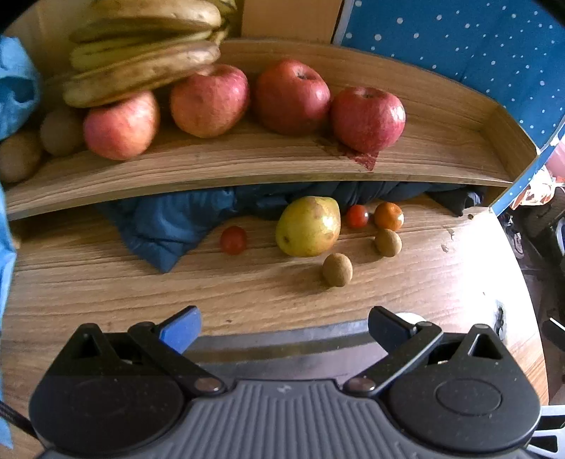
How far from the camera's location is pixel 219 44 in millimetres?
172

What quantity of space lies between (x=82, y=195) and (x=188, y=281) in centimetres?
12.0

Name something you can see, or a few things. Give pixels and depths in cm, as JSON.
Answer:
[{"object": "worktop", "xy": [105, 282], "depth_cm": 19.9}, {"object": "loose pear", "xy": [308, 226], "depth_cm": 20.4}, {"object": "kiwis", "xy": [337, 269], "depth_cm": 22.0}]

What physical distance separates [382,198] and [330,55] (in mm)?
169

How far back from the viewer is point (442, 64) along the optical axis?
223 millimetres

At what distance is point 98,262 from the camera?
0.673 feet

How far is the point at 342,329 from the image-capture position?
200mm

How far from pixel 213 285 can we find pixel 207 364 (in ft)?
0.225

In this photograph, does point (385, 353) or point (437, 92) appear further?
point (437, 92)

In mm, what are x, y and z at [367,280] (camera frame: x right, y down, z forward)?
(79, 35, 241)

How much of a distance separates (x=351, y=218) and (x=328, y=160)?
0.221 feet

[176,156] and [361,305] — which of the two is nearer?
[176,156]

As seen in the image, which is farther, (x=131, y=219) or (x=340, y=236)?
(x=340, y=236)

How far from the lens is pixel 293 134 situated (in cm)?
21.3

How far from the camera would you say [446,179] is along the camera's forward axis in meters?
0.244

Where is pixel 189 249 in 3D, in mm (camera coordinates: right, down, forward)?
(-87, 4, 226)

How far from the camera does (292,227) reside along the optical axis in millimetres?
207

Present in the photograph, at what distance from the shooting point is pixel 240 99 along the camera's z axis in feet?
0.579
